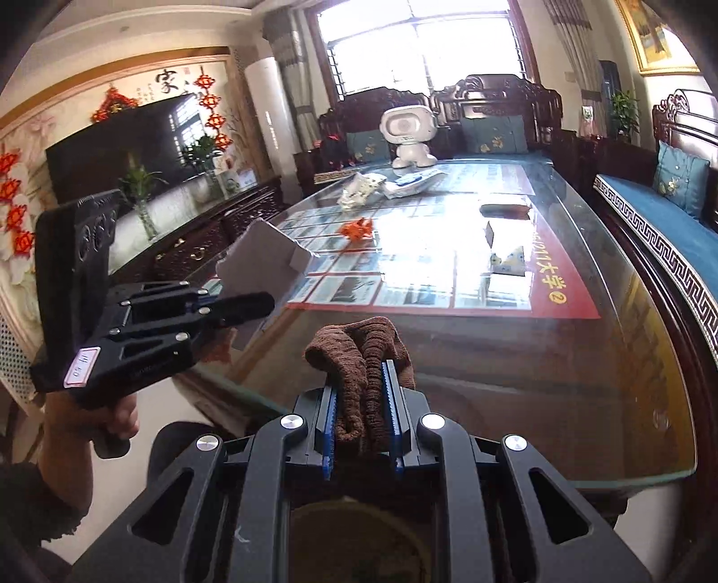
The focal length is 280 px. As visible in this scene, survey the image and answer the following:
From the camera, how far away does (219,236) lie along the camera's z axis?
154.9cm

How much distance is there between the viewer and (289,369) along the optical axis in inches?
11.67

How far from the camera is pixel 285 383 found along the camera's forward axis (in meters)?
0.28

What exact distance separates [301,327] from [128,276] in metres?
1.44

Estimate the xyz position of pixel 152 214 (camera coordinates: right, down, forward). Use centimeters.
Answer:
(-160.2, -68.2, 163.8)

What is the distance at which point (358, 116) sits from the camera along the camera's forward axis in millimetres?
2133

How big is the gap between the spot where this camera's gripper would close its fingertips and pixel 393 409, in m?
0.04

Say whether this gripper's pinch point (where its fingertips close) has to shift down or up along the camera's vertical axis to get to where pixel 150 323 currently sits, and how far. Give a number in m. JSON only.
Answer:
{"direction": "up", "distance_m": 0.024}

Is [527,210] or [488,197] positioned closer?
[527,210]

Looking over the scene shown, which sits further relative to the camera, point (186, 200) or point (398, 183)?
point (186, 200)

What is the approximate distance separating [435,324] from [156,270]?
1.56m

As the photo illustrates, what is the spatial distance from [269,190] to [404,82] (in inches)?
62.89

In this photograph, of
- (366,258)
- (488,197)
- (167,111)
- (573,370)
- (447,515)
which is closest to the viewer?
(447,515)

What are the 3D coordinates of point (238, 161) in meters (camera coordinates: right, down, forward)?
(-1.196, -1.402, 2.328)

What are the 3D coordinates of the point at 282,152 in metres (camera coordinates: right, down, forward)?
(-0.744, -1.487, 2.404)

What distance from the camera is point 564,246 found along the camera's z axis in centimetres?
37.0

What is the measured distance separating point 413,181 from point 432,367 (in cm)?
63.8

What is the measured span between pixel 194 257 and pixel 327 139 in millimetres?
1451

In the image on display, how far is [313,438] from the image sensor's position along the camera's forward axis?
7.4cm

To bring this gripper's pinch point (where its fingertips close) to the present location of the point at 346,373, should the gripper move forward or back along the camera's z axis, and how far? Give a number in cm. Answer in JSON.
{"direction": "back", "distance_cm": 2.4}

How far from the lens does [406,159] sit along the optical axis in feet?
3.79

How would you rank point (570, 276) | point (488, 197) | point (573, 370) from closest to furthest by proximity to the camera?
point (573, 370) → point (570, 276) → point (488, 197)

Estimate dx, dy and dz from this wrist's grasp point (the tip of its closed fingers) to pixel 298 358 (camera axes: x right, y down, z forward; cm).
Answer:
(-6.8, 3.0, 17.8)

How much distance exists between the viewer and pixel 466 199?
63.8 cm

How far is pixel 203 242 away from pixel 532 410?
5.693 feet

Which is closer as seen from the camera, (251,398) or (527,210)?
(251,398)

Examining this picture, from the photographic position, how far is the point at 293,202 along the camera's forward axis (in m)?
2.38
